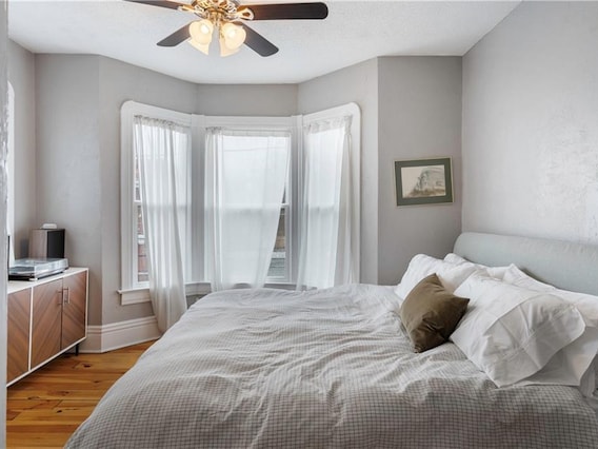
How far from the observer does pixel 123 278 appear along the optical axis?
356cm

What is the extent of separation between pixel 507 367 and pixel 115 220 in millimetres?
3279

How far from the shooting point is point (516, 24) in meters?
2.62

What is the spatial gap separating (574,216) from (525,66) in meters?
1.07

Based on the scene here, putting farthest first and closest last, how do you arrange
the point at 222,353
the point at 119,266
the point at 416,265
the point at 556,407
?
the point at 119,266
the point at 416,265
the point at 222,353
the point at 556,407

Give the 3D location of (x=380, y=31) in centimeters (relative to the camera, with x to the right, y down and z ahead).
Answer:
(62, -148, 293)

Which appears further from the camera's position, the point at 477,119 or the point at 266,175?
the point at 266,175

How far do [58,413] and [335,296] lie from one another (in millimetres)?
1926

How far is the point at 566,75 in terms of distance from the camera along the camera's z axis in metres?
2.13

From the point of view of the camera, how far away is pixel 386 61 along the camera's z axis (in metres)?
3.39

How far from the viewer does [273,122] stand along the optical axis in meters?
4.12

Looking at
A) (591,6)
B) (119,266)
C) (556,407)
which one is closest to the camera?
(556,407)

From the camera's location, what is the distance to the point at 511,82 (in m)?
2.68

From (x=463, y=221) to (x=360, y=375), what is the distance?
7.70 ft

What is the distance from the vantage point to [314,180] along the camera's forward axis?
393cm

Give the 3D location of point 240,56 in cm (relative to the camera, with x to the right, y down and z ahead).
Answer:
(-52, -151, 341)

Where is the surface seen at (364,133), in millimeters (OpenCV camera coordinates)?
(610, -845, 3550)

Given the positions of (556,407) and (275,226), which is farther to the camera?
(275,226)

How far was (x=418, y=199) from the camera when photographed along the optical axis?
339cm

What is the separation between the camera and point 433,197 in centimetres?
338

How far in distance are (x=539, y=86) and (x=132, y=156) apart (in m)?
3.32

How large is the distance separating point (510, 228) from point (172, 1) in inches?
103

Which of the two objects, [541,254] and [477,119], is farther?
[477,119]
